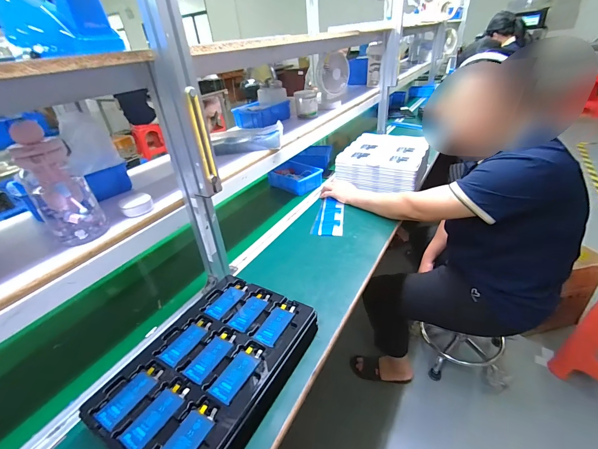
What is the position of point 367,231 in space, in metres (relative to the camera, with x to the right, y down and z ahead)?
(0.195, 0.021, 0.842)

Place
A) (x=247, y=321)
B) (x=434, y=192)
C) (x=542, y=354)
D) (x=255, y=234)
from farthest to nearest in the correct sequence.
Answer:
1. (x=542, y=354)
2. (x=255, y=234)
3. (x=434, y=192)
4. (x=247, y=321)

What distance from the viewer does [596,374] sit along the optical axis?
102.5 centimetres

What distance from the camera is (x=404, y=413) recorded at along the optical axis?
108.3 centimetres

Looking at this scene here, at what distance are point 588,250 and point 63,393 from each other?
169.0 cm

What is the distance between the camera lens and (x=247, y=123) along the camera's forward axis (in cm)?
102.5

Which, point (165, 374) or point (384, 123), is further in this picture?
point (384, 123)

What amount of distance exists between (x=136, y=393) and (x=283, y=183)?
2.545 ft

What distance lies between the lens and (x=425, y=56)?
2.126 m

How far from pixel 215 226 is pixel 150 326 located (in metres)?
0.250

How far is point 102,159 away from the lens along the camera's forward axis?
2.013ft

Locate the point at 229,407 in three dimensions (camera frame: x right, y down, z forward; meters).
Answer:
(-0.100, 0.264, 0.430)

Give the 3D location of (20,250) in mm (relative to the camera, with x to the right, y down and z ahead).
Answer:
(-525, 48, 559)

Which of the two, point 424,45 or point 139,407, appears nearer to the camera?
point 139,407

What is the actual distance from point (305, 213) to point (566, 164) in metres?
0.658

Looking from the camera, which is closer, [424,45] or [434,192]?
[434,192]

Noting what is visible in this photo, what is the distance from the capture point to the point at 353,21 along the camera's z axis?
1.484 meters

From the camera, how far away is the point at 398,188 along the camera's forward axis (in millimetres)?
972

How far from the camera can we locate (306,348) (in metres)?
0.553

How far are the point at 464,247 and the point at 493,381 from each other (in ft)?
1.978

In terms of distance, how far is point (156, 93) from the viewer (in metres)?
0.491

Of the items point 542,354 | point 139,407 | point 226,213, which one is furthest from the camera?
point 542,354

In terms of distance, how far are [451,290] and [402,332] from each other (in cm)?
25.3
